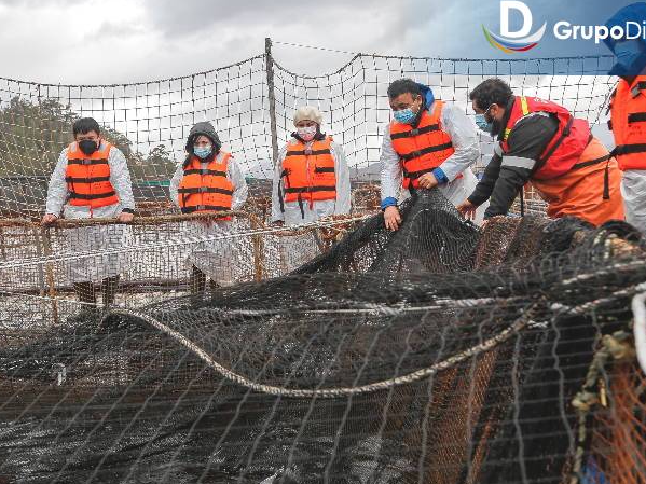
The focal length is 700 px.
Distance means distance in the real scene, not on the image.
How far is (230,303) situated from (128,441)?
713 millimetres

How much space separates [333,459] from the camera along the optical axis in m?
2.41

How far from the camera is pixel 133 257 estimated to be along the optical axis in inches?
225

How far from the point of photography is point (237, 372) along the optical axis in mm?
2357

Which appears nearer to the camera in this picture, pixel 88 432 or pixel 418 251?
pixel 88 432

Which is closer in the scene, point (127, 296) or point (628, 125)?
point (628, 125)

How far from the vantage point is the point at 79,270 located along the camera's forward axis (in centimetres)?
577

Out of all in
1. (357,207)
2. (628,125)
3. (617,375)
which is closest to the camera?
(617,375)

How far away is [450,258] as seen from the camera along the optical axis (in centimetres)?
411

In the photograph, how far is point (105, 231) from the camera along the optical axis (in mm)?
5972

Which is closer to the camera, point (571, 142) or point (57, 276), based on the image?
point (571, 142)

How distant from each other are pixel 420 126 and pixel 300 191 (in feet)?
4.70

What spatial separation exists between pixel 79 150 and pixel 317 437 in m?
4.85

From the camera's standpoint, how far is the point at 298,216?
6.80 metres

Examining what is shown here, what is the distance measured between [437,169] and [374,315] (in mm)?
3212

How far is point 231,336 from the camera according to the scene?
252cm

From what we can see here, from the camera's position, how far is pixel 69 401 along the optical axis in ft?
9.57

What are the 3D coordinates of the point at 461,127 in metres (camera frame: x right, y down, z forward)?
(1.08, -0.90, 5.67)

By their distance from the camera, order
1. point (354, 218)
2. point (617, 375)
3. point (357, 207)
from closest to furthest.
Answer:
point (617, 375)
point (354, 218)
point (357, 207)

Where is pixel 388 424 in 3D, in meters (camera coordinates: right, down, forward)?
(0.24, 0.67, 2.63)

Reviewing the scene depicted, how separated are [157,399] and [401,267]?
180cm

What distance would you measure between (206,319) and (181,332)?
20cm

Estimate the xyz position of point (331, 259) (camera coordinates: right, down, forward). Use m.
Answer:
(0.05, 0.11, 4.37)
